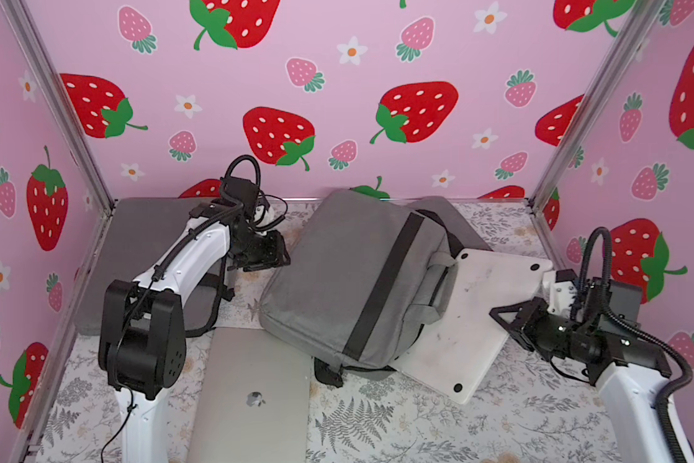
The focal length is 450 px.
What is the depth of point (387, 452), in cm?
83.3
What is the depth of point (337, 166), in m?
1.187
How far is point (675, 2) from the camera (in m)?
0.824
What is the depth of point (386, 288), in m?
0.952
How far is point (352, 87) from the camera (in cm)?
102.2
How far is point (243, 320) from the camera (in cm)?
100.9
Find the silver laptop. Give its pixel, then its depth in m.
(250, 424), 0.872 m
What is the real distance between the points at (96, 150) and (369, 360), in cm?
83.6
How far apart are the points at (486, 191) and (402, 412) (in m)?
0.688
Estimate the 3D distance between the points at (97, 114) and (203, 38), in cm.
32.7
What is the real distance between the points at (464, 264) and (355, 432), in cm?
40.8
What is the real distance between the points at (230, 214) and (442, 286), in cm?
47.9
